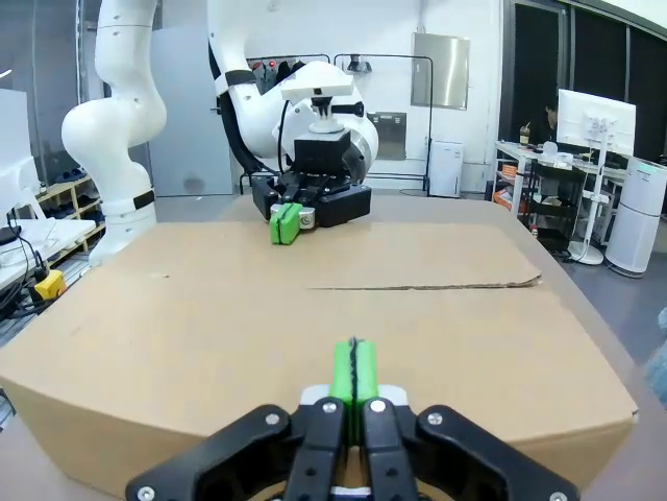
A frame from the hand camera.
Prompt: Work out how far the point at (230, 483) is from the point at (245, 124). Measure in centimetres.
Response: approx. 49.5 centimetres

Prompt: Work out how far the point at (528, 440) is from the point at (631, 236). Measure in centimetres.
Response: approx. 288.9 centimetres

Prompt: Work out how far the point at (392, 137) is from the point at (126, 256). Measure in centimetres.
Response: approx. 383.5 centimetres

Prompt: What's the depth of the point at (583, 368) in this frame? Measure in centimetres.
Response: approx. 15.8 centimetres

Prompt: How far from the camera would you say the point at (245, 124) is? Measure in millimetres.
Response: approx. 500 millimetres

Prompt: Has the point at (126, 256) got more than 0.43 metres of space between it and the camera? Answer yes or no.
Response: no

